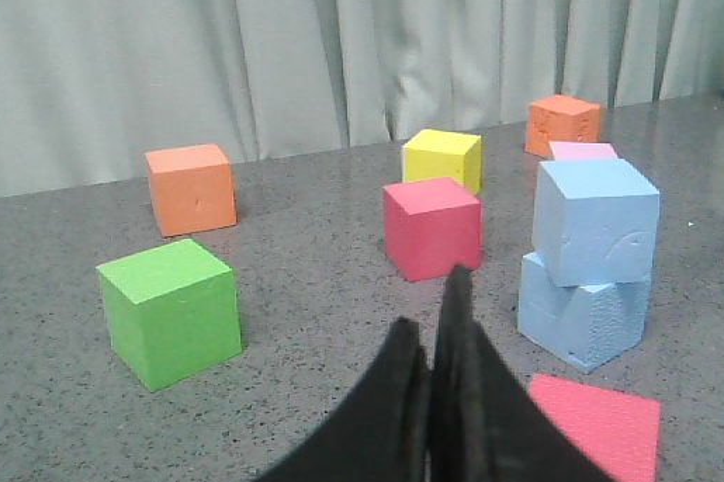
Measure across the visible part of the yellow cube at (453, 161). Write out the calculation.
True size ≈ 7.8 cm
Opposite edges: (403, 155), (481, 165)
Size in the image = √((481 - 403)² + (165 - 155)²) = 79 px
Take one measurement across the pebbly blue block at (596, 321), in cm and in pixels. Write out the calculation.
True size ≈ 8.6 cm
Opposite edges: (517, 303), (643, 333)
Size in the image = √((643 - 517)² + (333 - 303)²) = 130 px
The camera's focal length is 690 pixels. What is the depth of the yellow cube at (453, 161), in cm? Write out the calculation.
Distance = focal length · true size / size in the image = 690 · 7.8 / 79 = 68.1 cm
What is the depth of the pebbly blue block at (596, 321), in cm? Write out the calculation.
Distance = focal length · true size / size in the image = 690 · 8.6 / 130 = 45.6 cm
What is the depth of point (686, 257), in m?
0.586
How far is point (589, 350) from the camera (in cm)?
43.3
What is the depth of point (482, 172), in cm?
75.8
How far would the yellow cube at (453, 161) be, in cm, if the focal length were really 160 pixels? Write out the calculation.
Distance = focal length · true size / size in the image = 160 · 7.8 / 79 = 15.8 cm
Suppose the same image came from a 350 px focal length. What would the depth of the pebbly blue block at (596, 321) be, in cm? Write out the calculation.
Distance = focal length · true size / size in the image = 350 · 8.6 / 130 = 23.2 cm
